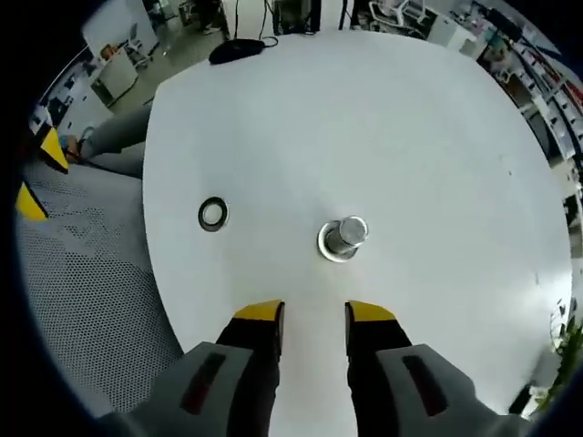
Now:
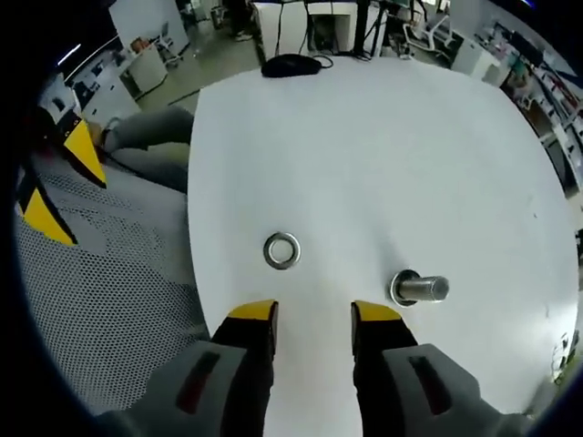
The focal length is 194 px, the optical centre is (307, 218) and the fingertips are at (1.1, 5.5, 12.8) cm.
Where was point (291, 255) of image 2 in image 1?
[221, 217]
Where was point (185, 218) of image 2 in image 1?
[141, 203]
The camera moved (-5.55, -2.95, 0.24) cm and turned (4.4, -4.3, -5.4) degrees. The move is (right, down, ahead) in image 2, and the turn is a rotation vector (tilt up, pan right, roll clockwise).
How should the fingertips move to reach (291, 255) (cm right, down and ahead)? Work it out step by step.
In image 1: (221, 217)
Lens distortion: too large to triangulate
Estimated depth ~ 18.3 cm
Right of the camera = (x - centre x) * depth / focal length = (291 - 307) * 18.3 / 194 = -1.5 cm
Down from the camera = (y - centre y) * depth / focal length = (255 - 218) * 18.3 / 194 = 3.5 cm
Offset = (right, down, depth) - fingertips = (-1.5, 3.5, 18.3) - (1.1, 5.5, 12.8) = (-2.6, -2.0, 5.5) cm
Between the fingers? no
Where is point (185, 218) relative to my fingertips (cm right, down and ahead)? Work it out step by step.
In image 1: (141, 203)
Lens distortion: too large to triangulate
Estimated depth ~ 20.4 cm
Right of the camera ~ -15.0 cm
Down from the camera ~ 0.1 cm
Offset = (right, down, depth) - fingertips = (-15.0, 0.1, 20.4) - (1.1, 5.5, 12.8) = (-16.1, -5.4, 7.6) cm
Between the fingers? no
